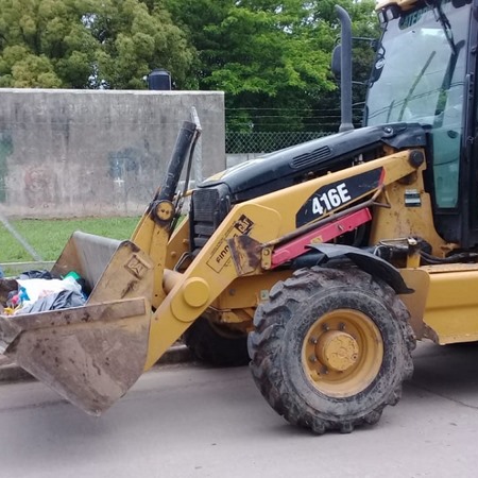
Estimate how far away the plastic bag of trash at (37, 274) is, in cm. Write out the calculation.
Endpoints: (17, 276), (53, 277)
Actual size ≈ 29.8 cm
Apparent size = √((53 - 17)² + (277 - 276)²) = 36 px
Focal length ≈ 740 px
Distance from the camera = focal length · actual size / apparent size = 740 · 29.8 / 36 = 612.6 cm
